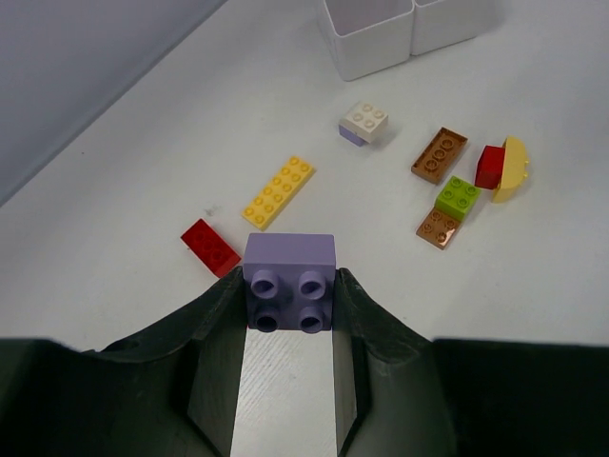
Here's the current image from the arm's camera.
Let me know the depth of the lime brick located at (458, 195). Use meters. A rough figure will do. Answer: 0.36 meters
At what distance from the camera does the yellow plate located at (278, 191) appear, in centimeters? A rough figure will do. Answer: 42 centimeters
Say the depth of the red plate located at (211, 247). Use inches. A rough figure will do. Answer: 16 inches
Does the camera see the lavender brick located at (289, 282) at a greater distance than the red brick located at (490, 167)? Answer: nope
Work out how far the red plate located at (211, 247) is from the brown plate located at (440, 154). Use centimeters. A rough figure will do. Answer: 27 centimeters
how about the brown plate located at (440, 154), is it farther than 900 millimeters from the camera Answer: nope
